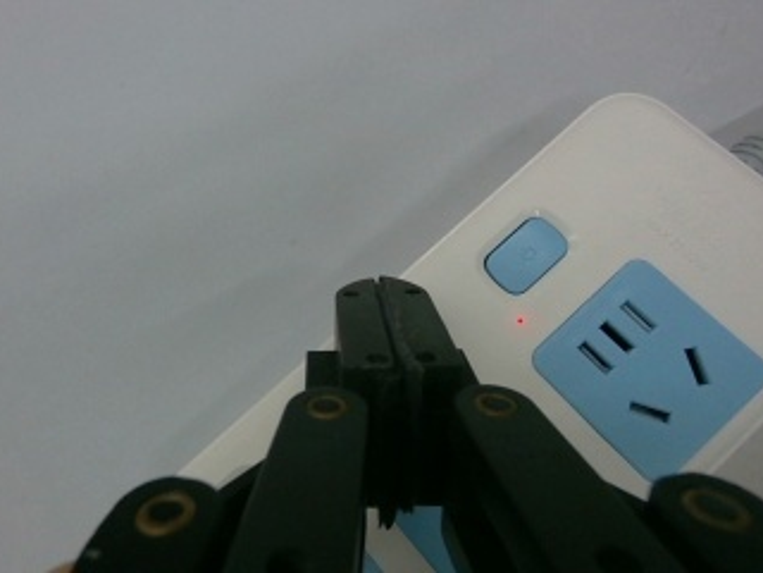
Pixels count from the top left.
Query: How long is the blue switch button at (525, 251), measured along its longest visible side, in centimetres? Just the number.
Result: 1.9
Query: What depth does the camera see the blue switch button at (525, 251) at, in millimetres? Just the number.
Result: 116
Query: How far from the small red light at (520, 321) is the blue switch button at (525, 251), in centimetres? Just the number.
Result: 1.6
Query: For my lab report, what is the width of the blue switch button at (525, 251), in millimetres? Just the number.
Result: 12
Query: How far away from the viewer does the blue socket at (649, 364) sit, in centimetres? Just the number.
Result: 10.7
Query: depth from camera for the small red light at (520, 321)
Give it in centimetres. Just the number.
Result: 11.2
